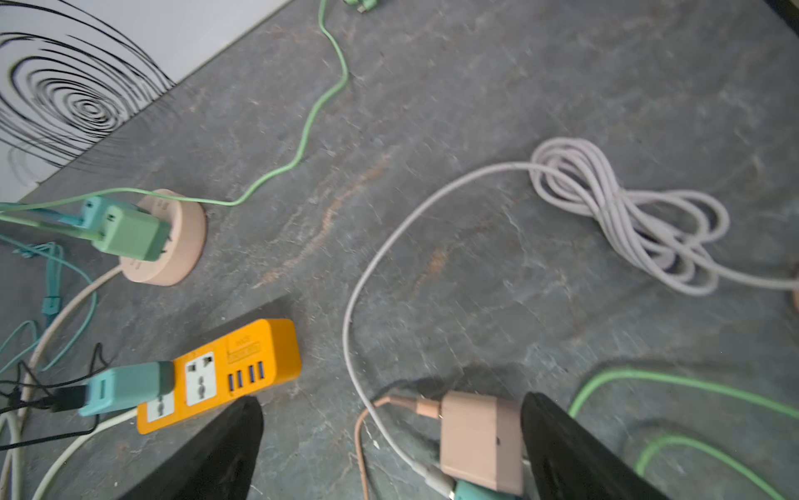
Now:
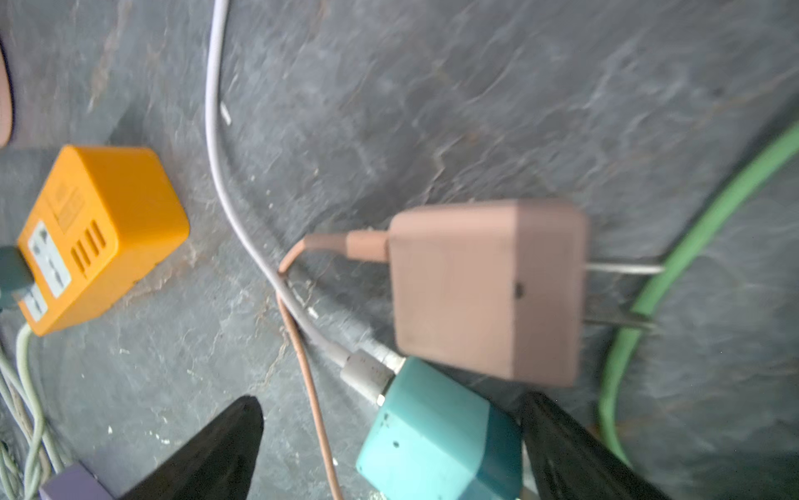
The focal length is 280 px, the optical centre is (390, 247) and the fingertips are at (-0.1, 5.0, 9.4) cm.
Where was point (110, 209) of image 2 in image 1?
[276, 358]
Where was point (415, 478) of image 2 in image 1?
out of view
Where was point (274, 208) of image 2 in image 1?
[365, 372]
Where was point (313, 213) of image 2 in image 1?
[390, 381]
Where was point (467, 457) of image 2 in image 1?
out of view
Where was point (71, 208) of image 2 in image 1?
[246, 351]
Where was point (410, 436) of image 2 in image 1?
out of view
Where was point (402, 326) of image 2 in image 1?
[444, 454]
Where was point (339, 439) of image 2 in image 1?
out of view
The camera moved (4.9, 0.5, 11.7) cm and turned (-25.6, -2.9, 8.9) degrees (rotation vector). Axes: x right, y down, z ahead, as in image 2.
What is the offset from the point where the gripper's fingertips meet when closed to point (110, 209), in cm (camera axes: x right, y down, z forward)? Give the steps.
Match in image 1: (276, 358)
Lens distortion: small
Without the rotation = (276, 358) rotated by (25.6, 2.9, -8.9) degrees = (308, 241)
Disparity in x = 308 − 110 = 198 px
Pixels from centre = 308 − 390 = -82 px
Depth = (focal length × move right − pixels from centre × move ahead) / disparity = (280 × 4.9 − (-82) × 11.7) / 198 = (1372 − (-959.4)) / 198 = 2331.4 / 198 = 11.8 cm
Right of the camera = (x − centre x) × depth / focal length = (110 − 390) × 11.8 / 280 = -11.8 cm
Down from the camera = (y − centre y) × depth / focal length = (209 − 247) × 11.8 / 280 = -1.6 cm
Offset = (right, down, depth) − fingertips = (-11.8, -1.6, 11.8) − (-0.1, 5.0, 9.4) = (-11.7, -6.6, 2.4) cm
Between the fingers? no
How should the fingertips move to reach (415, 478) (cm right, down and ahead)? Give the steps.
Match in image 1: out of view, so can't triangulate
Depth by eye ≈ 8.7 cm
Right of the camera ≈ 0.8 cm
Down from the camera ≈ 6.7 cm
Offset = (right, down, depth) − fingertips = (0.8, 6.7, 8.7) − (-0.1, 5.0, 9.4) = (0.9, 1.7, -0.7) cm
Between the fingers? maybe
